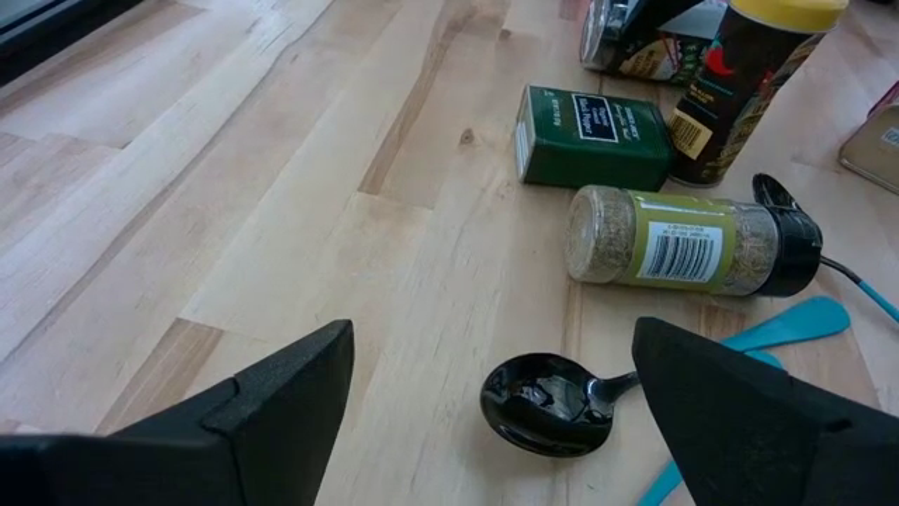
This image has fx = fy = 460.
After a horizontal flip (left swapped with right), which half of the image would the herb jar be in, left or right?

Left.

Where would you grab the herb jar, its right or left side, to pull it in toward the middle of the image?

Left.

